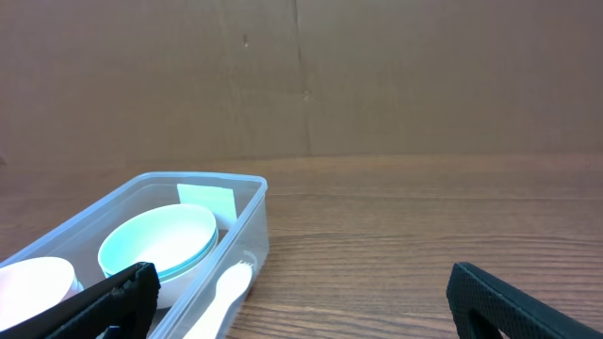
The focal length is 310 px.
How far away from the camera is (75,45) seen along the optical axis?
0.613 metres

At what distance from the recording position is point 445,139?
57.7 cm

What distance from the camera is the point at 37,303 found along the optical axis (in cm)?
18.5

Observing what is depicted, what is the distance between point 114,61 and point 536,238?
765 millimetres

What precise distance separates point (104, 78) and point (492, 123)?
772mm

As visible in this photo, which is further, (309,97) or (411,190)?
(309,97)

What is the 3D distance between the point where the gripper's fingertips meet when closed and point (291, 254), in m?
0.293

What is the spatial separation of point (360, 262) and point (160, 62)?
1.738 feet

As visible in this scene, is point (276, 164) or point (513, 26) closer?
point (513, 26)

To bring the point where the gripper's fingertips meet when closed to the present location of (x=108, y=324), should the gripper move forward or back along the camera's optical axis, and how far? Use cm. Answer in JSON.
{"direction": "back", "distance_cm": 2.2}

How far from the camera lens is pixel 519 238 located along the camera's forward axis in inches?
14.17

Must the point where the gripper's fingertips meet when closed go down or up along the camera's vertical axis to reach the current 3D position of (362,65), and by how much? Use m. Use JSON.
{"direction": "up", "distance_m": 0.218}

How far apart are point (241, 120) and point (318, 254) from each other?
0.355 m

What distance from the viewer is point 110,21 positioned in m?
0.579

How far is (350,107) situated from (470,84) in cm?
20.9

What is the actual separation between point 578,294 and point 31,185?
93.5 centimetres

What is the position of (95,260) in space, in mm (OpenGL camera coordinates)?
(-221, -100, -329)

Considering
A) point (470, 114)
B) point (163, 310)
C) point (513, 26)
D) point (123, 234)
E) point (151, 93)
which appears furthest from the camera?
point (151, 93)

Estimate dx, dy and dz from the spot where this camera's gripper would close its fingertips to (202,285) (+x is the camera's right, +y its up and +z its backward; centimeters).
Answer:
(-7.1, -5.2, -13.0)

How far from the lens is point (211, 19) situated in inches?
21.62

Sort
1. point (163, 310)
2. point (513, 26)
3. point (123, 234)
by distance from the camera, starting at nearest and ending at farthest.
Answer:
point (163, 310) < point (123, 234) < point (513, 26)

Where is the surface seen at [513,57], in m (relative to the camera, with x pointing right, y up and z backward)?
(0.354, 0.182, -0.498)

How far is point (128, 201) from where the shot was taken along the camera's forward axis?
37.0 cm

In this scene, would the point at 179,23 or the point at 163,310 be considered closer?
the point at 163,310

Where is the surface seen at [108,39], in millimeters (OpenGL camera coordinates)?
(-374, 255, -596)

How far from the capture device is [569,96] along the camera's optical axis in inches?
20.05

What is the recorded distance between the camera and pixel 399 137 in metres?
0.590
